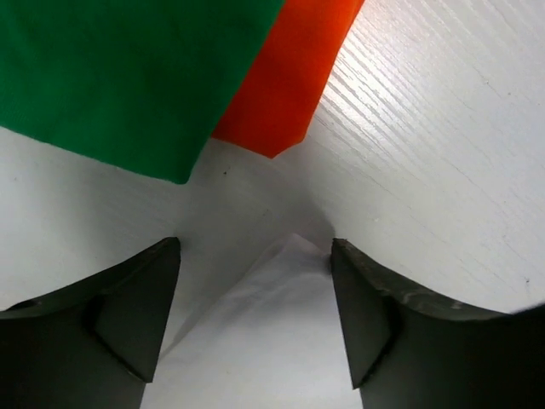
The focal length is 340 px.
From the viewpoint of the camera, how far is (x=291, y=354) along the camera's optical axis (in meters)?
0.183

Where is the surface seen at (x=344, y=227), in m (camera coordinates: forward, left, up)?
(0.153, -0.036, -0.009)

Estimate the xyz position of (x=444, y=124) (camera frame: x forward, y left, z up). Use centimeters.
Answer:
(13.6, -7.3, 3.4)

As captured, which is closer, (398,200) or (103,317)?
(103,317)

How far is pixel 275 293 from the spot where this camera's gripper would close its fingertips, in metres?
0.032

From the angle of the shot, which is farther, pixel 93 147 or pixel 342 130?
pixel 342 130

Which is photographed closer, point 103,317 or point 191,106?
point 103,317

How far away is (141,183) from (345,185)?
8.6cm

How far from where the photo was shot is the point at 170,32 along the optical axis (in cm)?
9.0

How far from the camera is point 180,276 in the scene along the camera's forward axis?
0.159 m

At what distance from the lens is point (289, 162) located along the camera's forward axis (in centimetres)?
13.9

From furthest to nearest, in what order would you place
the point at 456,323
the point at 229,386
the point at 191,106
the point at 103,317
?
the point at 229,386 > the point at 191,106 > the point at 103,317 > the point at 456,323

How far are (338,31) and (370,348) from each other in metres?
0.096

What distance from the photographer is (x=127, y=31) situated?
0.087 m

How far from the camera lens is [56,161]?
0.134 metres

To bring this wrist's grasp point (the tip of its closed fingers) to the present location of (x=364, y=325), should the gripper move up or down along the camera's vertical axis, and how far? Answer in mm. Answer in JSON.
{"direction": "down", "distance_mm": 17}

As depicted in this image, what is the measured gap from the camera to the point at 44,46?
85mm

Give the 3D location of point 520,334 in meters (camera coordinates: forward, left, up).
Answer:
(0.042, -0.032, -0.016)

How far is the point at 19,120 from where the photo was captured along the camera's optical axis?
3.93 inches

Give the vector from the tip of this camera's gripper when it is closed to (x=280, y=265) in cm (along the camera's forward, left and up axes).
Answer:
(1.0, -1.2, -1.1)

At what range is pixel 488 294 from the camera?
173 millimetres

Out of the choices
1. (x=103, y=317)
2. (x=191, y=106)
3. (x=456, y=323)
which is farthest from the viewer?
(x=191, y=106)

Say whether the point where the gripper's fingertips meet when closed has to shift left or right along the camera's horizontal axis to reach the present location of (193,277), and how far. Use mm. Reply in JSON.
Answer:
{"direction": "left", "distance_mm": 29}

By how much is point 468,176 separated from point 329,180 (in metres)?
0.062

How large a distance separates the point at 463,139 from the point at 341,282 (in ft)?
0.260

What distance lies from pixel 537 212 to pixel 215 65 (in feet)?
0.521

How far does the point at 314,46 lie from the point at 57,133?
8.6cm
